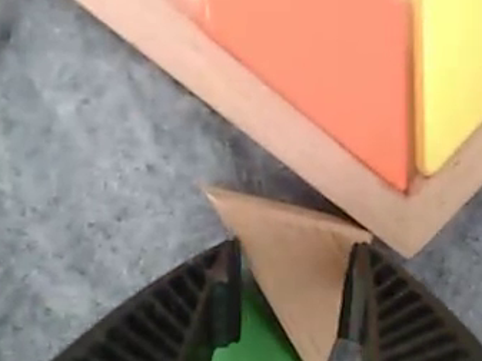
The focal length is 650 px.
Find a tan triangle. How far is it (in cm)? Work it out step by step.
Position in the image: (296, 282)
Endpoints: (259, 286), (359, 228)
Apparent size = sqrt((359 - 259)**2 + (286 - 228)**2) = 116 px
True size ~ 2.2 cm
Distance from the camera = focal length * true size / apparent size = 650 * 2.2 / 116 = 12.3 cm
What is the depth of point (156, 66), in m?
0.121
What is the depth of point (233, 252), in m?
0.116
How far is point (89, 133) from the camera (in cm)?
12.4
